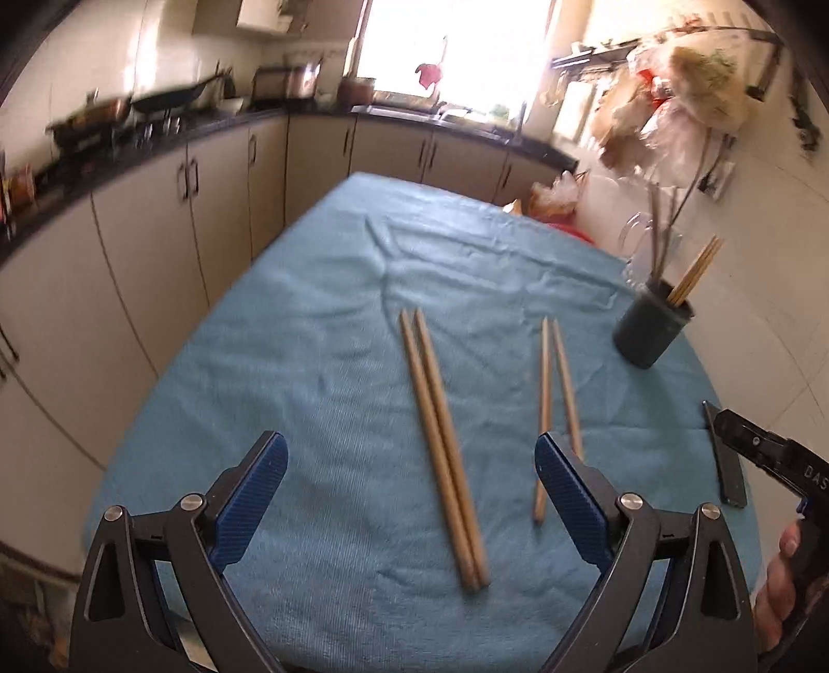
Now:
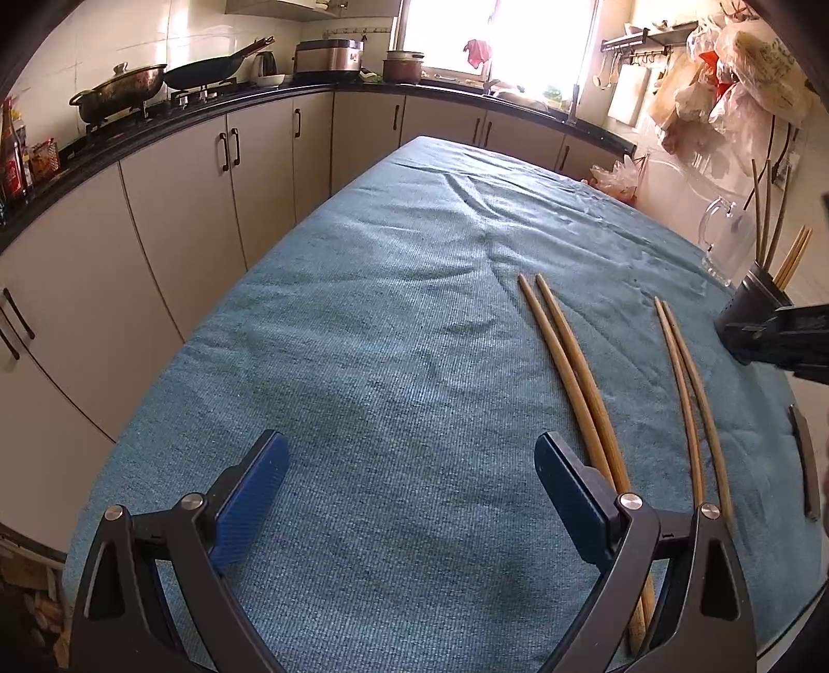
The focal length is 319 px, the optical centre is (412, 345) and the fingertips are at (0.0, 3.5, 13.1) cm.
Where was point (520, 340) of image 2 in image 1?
[391, 361]
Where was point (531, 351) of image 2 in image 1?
[397, 368]
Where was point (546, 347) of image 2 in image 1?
[409, 366]
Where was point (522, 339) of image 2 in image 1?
[392, 360]
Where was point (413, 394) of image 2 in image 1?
[308, 400]
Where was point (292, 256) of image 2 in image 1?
[237, 302]
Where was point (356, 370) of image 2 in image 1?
[273, 386]
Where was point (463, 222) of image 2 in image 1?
[367, 266]
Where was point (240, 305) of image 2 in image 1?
[202, 341]
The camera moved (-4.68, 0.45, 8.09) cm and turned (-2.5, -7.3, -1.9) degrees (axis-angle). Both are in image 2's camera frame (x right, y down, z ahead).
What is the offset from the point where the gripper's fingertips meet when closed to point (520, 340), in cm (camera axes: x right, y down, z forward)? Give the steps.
Match in image 1: (391, 361)
Lens distortion: small
Without the rotation = (391, 361) rotated by (2.5, 7.3, 1.9) degrees = (431, 347)
Disparity in x = 431 - 520 = -89 px
Pixels from centre = 431 - 412 = 19 px
Depth = (focal length * move right - pixels from centre * move ahead) / disparity = (319 * (-4.68) - 19 * 8.09) / (-89) = (-1492.92 - 153.71) / (-89) = -1646.63 / (-89) = 18.5 cm
Right of the camera: about 6.5 cm
Down from the camera: about -0.3 cm
From the fingertips = (right, down, depth) - fingertips = (6.5, -0.3, 18.5) - (0.0, 3.5, 13.1) = (6.5, -3.8, 5.4) cm
Would the fingertips close on that exact spot? no
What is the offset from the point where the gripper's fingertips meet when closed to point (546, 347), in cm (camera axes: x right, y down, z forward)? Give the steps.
Match in image 1: (409, 366)
Lens distortion: too large to triangulate
Depth by eye: about 17.3 cm
Right of the camera: about 7.8 cm
Down from the camera: about 0.1 cm
From the fingertips = (right, down, depth) - fingertips = (7.8, 0.1, 17.3) - (0.0, 3.5, 13.1) = (7.8, -3.4, 4.2) cm
Would the fingertips close on that exact spot? no
